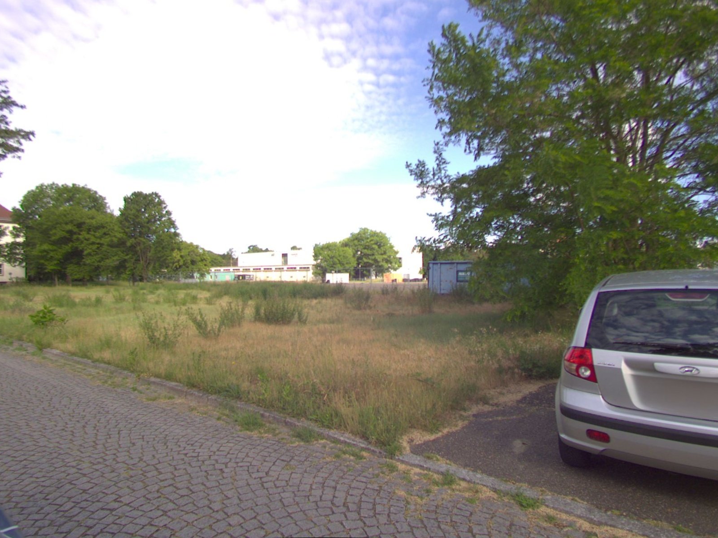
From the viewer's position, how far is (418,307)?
16343 mm

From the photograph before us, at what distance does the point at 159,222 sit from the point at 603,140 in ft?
180

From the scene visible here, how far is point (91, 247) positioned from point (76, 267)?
5.27 meters

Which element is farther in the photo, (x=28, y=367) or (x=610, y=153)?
(x=28, y=367)

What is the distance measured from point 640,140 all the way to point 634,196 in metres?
2.30

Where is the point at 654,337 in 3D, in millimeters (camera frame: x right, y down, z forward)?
(2071, 468, 3308)

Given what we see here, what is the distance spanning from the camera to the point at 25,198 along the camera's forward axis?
74.2m

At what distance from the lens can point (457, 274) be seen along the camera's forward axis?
764 inches

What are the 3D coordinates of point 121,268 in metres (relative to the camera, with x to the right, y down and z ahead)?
(-32.03, -0.06, 58.31)

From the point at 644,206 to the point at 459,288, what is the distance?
37.9ft

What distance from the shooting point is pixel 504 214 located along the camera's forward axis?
7986 millimetres

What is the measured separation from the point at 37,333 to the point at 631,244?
1269 cm

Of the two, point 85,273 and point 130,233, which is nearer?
point 130,233

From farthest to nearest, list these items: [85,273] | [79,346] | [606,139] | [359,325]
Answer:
[85,273] → [359,325] → [79,346] → [606,139]

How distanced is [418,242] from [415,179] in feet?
6.54

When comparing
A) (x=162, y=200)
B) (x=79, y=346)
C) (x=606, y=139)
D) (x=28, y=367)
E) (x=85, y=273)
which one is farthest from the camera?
(x=85, y=273)

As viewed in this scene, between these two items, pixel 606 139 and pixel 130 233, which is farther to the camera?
pixel 130 233

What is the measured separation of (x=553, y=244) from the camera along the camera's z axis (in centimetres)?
772

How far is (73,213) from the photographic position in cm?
6018

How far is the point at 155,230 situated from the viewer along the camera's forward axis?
168 feet

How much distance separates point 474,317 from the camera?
1079cm

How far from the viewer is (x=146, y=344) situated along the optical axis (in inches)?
360

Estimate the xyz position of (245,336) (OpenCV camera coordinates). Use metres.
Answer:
(-2.71, 1.57, 10.49)
